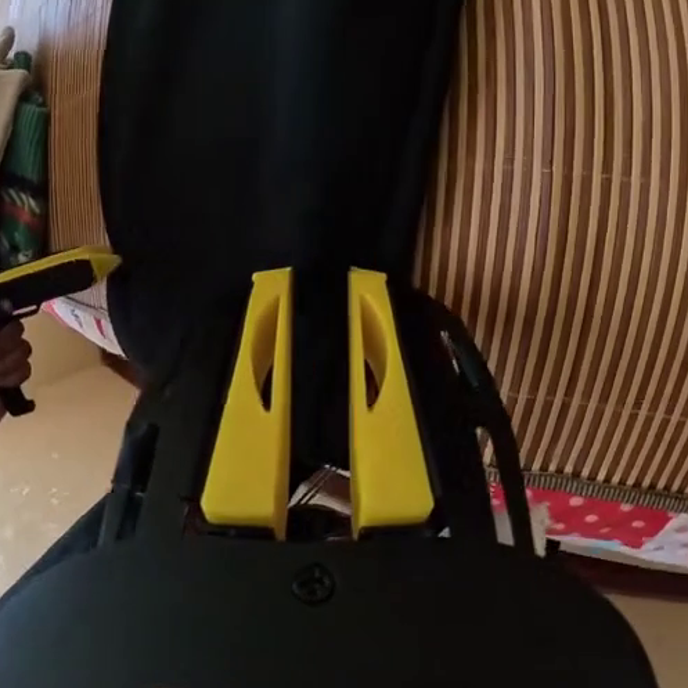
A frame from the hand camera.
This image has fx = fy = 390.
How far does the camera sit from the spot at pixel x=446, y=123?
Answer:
Close to 14.9 centimeters.
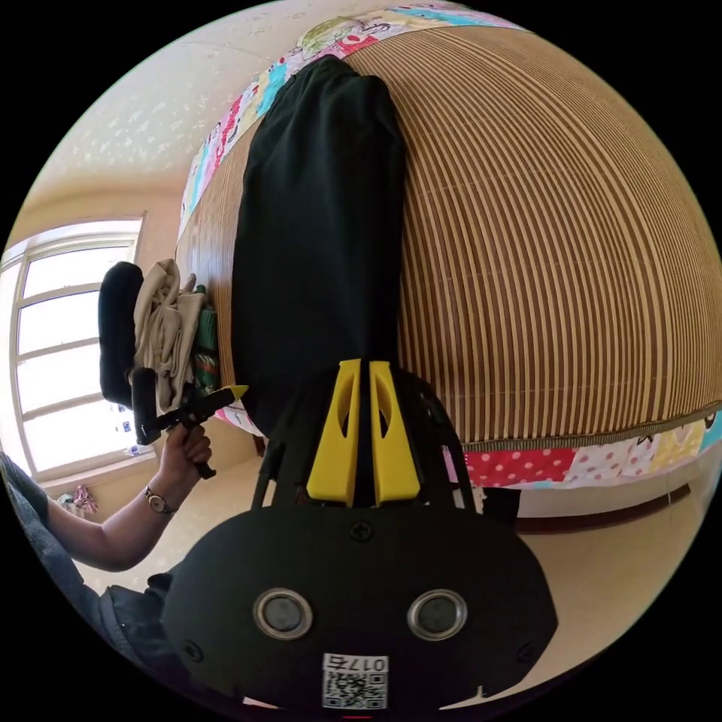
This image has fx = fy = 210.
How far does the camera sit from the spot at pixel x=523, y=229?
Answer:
Close to 11.7 centimeters.
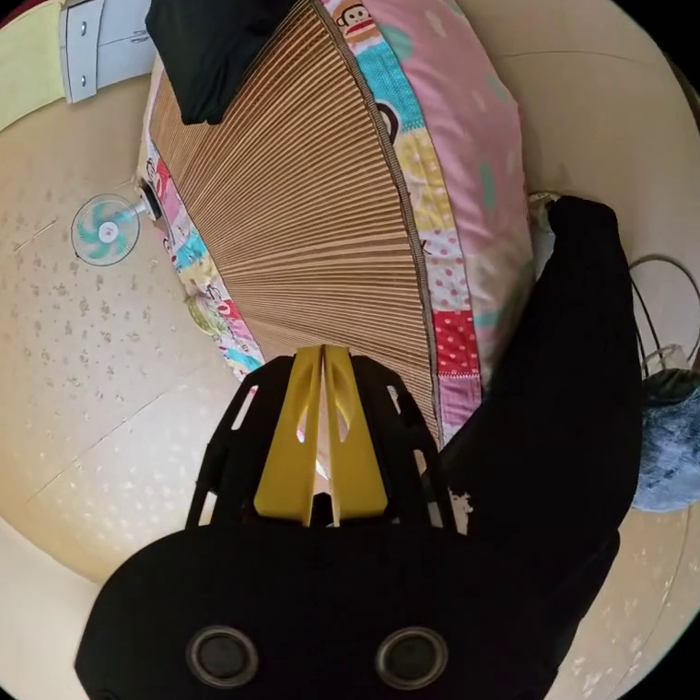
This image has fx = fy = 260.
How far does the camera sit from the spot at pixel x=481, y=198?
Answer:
Close to 23.1 centimeters.
